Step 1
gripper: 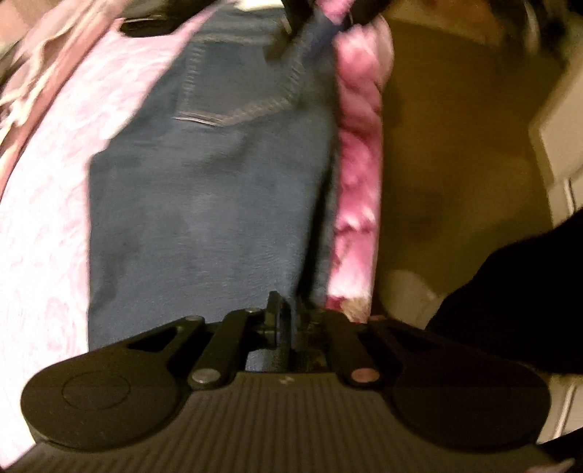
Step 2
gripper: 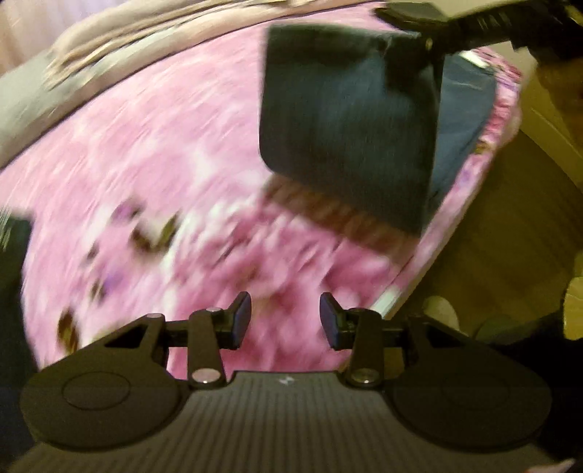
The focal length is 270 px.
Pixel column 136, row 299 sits 0.240 m from the camera.
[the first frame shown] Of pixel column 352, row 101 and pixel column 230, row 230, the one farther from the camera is pixel column 352, row 101.
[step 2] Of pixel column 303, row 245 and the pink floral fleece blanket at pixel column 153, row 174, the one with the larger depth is the pink floral fleece blanket at pixel column 153, row 174.
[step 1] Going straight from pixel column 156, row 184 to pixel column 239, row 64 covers 0.173 m.
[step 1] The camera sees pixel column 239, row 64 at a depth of 0.271 m.
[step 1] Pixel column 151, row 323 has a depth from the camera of 0.204 m.
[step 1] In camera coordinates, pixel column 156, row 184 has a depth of 0.240 m.
